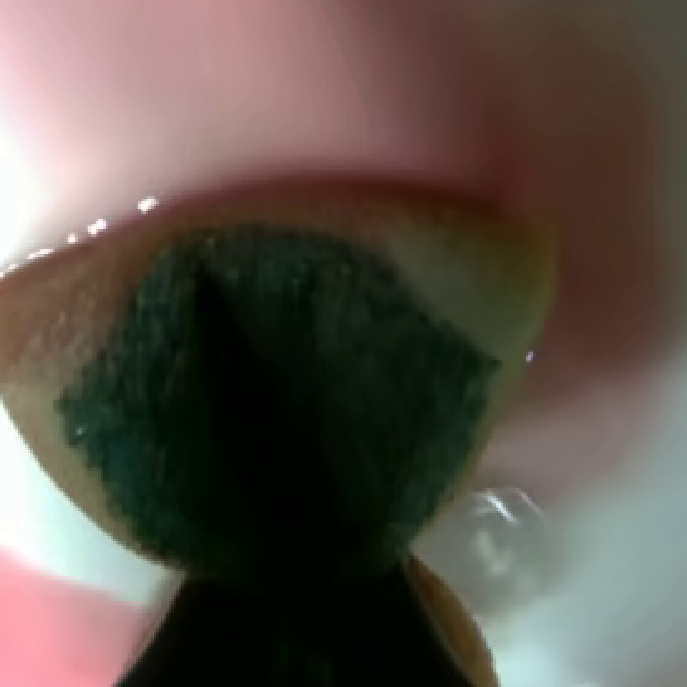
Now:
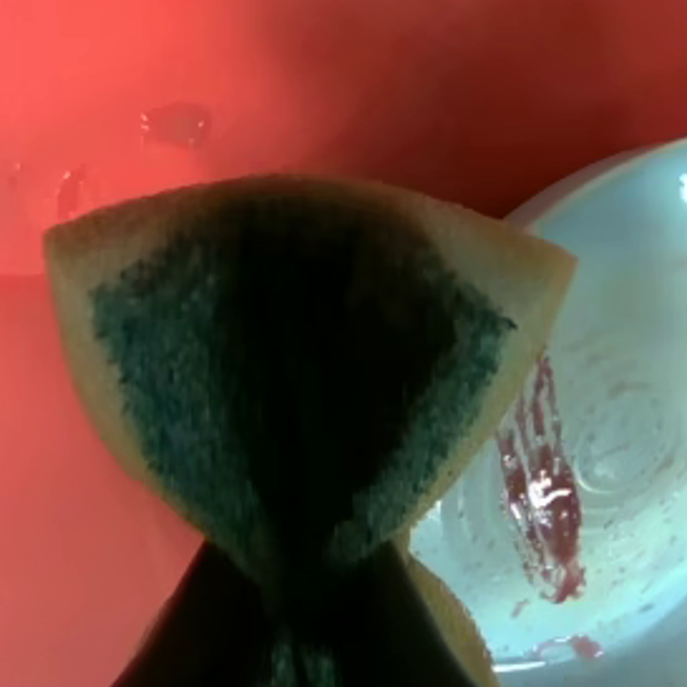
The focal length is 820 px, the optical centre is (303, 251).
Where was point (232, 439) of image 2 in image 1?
moved
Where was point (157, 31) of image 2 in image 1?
out of view
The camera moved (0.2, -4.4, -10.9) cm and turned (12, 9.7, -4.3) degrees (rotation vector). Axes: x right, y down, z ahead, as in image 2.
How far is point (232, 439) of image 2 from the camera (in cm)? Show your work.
Same point in image 1: it moved, so can't triangulate
Depth ~ 7.5 cm
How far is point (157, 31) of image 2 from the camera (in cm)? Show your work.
Same point in image 1: out of view, so can't triangulate
Depth ~ 15.0 cm
